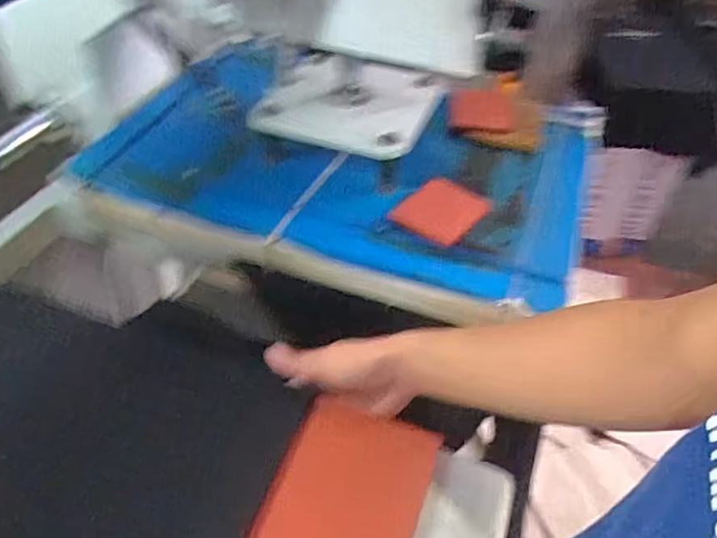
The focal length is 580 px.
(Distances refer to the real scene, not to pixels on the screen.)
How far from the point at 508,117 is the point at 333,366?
28.78 inches

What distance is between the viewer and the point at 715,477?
0.744ft

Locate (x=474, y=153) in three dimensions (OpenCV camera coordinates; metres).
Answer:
(0.150, -0.149, 0.747)

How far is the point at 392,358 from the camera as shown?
52.2 centimetres

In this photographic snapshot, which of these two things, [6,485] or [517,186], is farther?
[517,186]

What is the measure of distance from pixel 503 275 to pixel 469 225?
8.3 cm

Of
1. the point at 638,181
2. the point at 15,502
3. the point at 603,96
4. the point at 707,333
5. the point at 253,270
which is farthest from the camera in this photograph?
the point at 603,96

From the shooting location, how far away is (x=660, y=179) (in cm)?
182.0

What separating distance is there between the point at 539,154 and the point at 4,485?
2.317 feet

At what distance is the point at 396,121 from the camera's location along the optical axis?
742 millimetres

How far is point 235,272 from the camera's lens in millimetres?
789

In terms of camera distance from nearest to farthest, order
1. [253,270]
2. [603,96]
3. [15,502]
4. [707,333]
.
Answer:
1. [707,333]
2. [15,502]
3. [253,270]
4. [603,96]

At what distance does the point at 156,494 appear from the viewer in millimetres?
574

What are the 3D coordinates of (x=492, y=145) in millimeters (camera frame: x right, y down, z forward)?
(177, -162, 763)

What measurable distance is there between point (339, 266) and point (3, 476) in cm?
37.7

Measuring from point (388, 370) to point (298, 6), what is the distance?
374 mm

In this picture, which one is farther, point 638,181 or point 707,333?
point 638,181

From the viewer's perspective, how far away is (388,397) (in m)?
0.548

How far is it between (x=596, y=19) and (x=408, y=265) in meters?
1.638

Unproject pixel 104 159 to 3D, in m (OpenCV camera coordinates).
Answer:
(-0.305, -0.132, 0.694)

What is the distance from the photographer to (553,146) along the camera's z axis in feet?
2.572

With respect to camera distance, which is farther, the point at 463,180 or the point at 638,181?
the point at 638,181

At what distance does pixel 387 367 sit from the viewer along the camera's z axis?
521 mm
